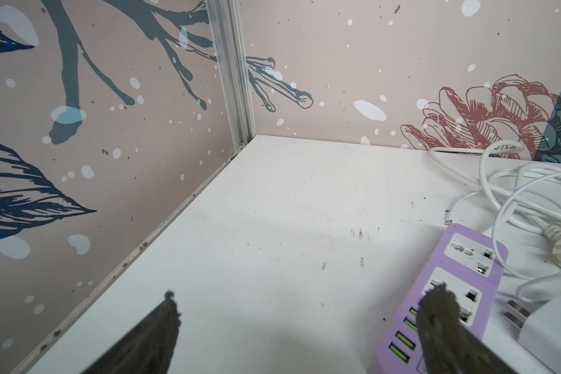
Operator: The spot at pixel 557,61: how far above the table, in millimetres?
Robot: 128
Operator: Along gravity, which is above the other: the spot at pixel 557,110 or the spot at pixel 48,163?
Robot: spot at pixel 48,163
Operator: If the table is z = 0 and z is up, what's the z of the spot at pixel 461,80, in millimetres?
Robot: 101
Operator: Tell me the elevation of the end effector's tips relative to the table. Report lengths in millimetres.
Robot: 118
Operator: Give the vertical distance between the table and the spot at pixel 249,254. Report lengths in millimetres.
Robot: 0
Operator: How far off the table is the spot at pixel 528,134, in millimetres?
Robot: 23
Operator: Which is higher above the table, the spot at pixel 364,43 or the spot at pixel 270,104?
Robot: spot at pixel 364,43
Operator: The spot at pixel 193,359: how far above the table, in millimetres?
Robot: 0
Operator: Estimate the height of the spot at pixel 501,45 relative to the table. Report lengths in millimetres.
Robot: 149
